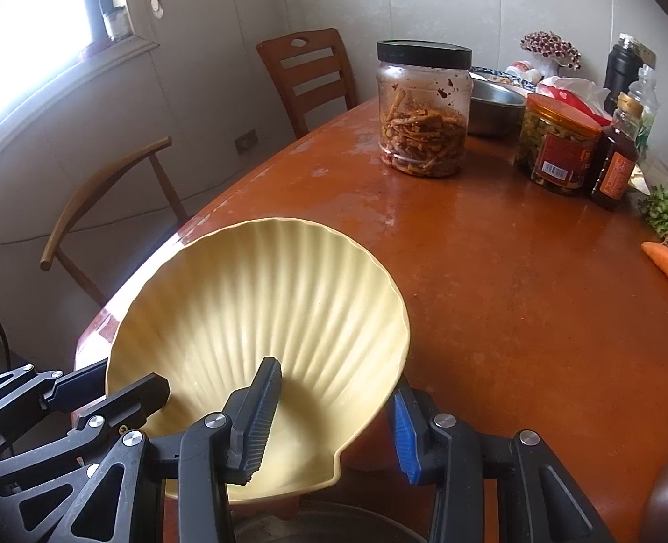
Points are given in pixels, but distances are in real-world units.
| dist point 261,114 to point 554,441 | 1.308 metres |
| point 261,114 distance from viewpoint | 1.073 metres |
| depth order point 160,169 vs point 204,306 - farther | point 160,169 |
